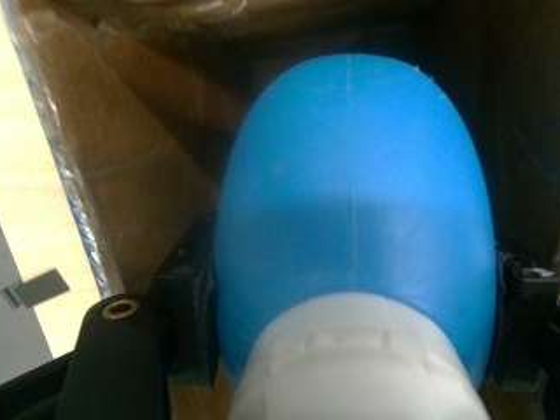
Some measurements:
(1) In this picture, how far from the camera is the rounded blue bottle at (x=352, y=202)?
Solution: about 7.0 cm
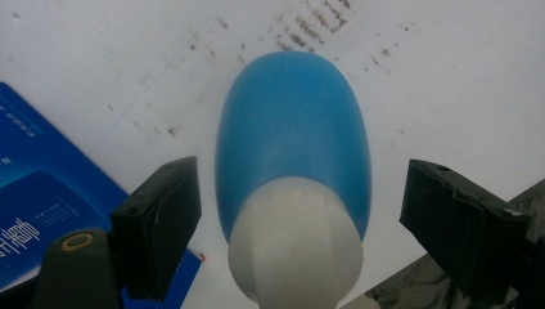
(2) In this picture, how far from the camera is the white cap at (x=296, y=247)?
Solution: about 5.0 cm
